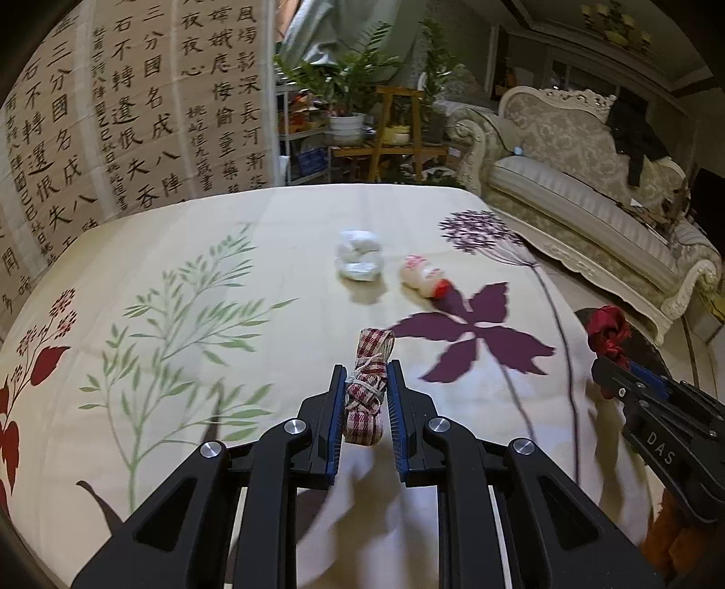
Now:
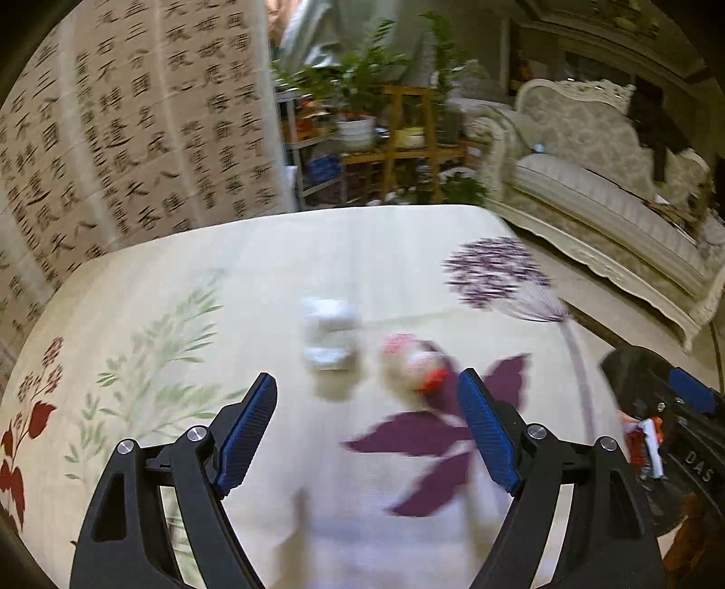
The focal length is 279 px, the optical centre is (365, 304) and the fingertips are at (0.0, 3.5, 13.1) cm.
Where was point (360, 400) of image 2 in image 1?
[386, 304]
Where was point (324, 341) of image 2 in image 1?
[358, 259]
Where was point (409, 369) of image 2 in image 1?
[425, 279]
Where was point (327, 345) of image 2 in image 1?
[362, 261]
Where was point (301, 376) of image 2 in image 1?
[337, 288]
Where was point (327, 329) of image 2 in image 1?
[361, 251]
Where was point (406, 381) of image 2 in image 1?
[420, 291]
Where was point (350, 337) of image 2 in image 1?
[378, 257]
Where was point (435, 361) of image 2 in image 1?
[443, 277]
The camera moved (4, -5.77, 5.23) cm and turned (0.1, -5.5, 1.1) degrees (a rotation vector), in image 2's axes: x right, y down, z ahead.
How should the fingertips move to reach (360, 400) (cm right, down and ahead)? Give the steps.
Same point in image 1: (386, 304)
Lens distortion: small
With the camera's turn undone = (386, 304) rotated by (-0.1, 5.5, -1.1) degrees = (413, 304)
Shift in y = 304 - 400 = -96 px
Pixels from centre = 304 - 304 = 0 px
Depth = (focal length * move down - pixels from centre * move ahead) / shift = (279 * (-5.77) - 0 * 5.23) / (-96) = (-1609.83 - 0) / (-96) = -1609.83 / (-96) = 16.8 cm
Right of the camera ~ -0.3 cm
Down from the camera ~ 6.1 cm
Offset = (right, down, depth) - fingertips = (-0.3, 6.1, 16.8) - (0.0, 3.5, 13.1) = (-0.3, 2.6, 3.7) cm
Is that point where the fingertips would close? no
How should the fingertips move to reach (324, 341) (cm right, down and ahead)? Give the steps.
Same point in image 1: (358, 259)
Lens distortion: small
With the camera's turn undone = (358, 259) rotated by (-0.1, 5.5, -1.1) degrees = (384, 259)
Shift in y = 259 - 341 = -82 px
Pixels from centre = 259 - 304 = -45 px
Depth = (focal length * move down - pixels from centre * move ahead) / shift = (279 * (-5.77) - (-45) * 5.23) / (-82) = (-1609.83 - (-235.35)) / (-82) = -1374.48 / (-82) = 16.8 cm
Right of the camera = (x - centre x) * depth / focal length = (324 - 365) * 16.8 / 279 = -2.5 cm
Down from the camera = (y - centre y) * depth / focal length = (341 - 304) * 16.8 / 279 = 2.2 cm
Offset = (right, down, depth) - fingertips = (-2.5, 2.2, 16.8) - (0.0, 3.5, 13.1) = (-2.5, -1.3, 3.7) cm
Is that point where the fingertips would close? no
